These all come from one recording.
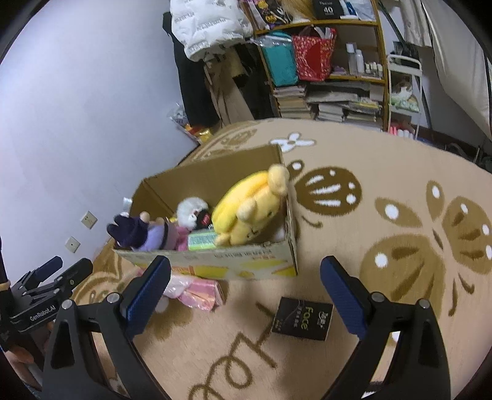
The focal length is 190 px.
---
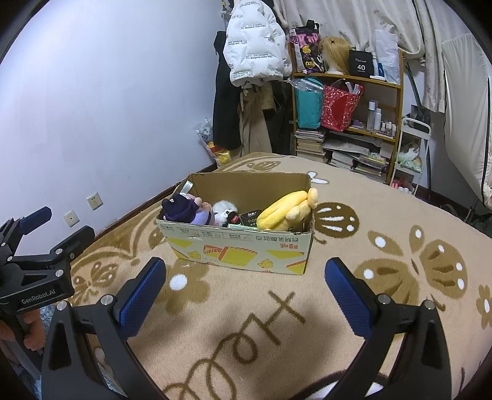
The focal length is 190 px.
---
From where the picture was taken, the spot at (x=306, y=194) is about 24.9 cm away.
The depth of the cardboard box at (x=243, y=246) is 27.0 cm.
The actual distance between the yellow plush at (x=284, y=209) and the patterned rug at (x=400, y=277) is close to 26.5 cm.
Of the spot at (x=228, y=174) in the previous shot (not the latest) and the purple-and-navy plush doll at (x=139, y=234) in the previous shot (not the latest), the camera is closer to the purple-and-navy plush doll at (x=139, y=234) in the previous shot (not the latest).
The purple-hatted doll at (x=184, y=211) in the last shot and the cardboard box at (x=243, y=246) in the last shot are 9.9 cm apart.
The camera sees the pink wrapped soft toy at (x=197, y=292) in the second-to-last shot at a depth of 23.1 cm.
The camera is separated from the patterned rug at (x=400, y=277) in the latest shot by 24.1 cm.
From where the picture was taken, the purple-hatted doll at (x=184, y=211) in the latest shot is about 26.7 cm away.
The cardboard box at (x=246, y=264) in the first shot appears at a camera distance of 20.1 cm.
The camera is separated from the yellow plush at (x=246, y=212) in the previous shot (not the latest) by 16.0 cm.
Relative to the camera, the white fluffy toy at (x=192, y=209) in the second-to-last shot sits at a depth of 31.5 cm.
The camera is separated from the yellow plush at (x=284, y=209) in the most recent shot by 23.8 cm.
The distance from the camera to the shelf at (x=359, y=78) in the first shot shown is 69.0 cm.
